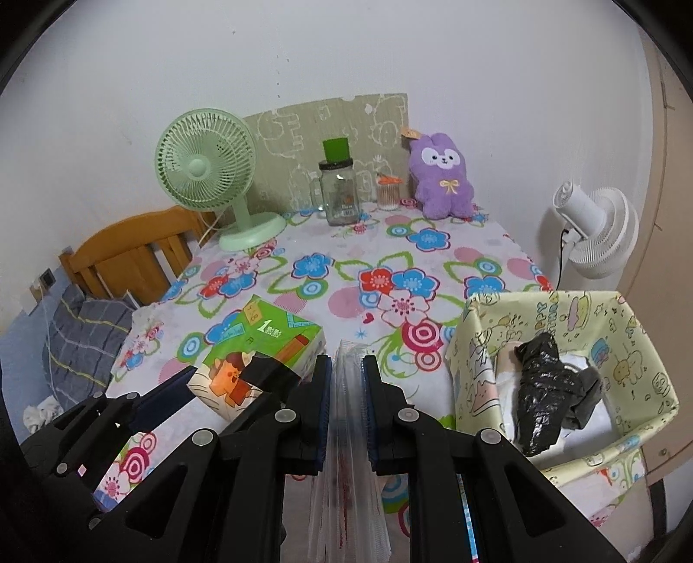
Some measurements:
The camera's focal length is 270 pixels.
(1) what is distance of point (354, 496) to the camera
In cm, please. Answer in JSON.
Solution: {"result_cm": 7.1}
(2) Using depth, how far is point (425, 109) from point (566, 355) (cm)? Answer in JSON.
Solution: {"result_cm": 59.2}
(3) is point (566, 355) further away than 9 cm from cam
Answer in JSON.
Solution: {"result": true}
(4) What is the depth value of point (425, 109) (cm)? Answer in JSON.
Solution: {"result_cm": 50.3}
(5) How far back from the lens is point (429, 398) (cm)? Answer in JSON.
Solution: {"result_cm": 23.7}
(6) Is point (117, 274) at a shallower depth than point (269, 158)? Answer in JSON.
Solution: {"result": false}
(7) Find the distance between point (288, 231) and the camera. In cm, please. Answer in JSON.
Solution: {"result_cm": 58.5}
